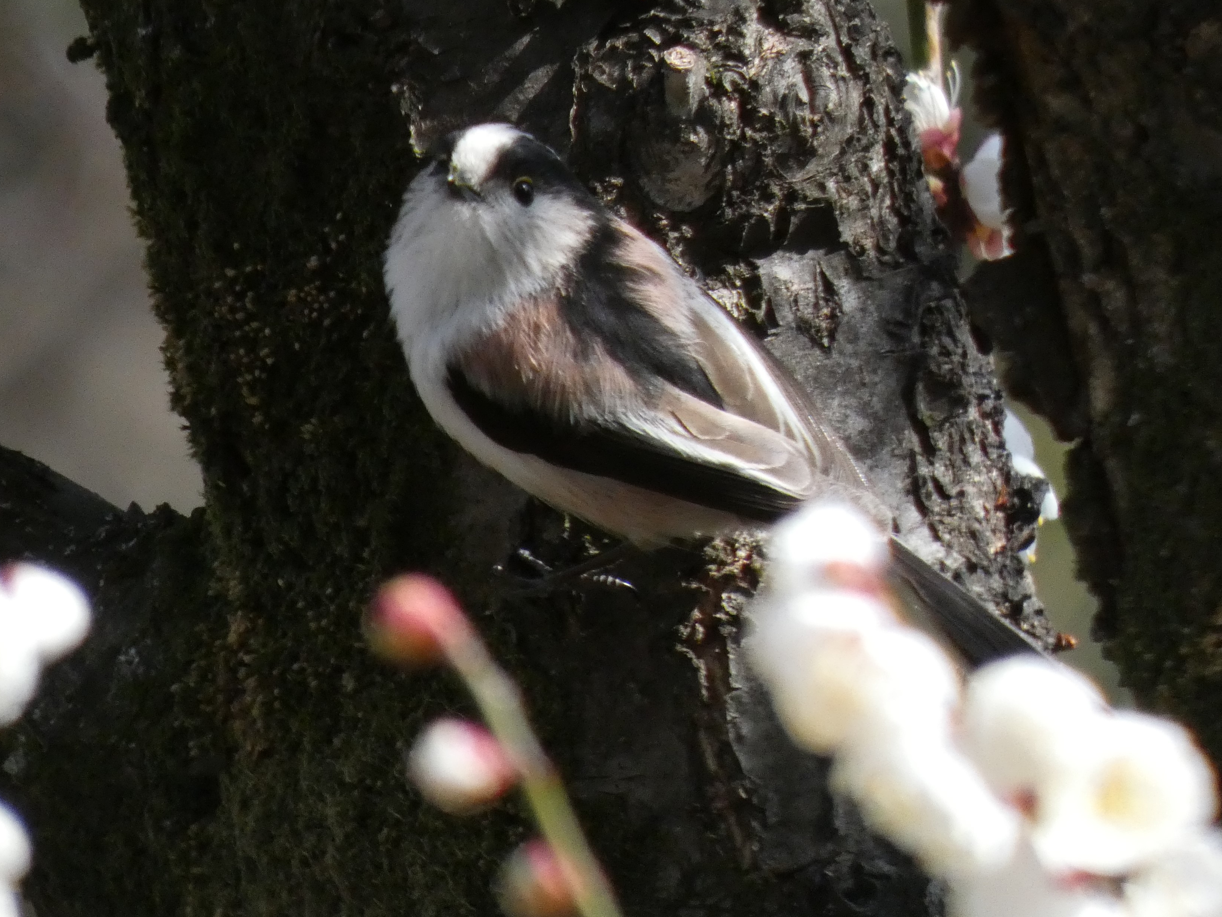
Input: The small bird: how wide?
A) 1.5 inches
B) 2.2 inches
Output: A
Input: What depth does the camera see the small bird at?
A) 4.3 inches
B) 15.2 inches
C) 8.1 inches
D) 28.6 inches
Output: B
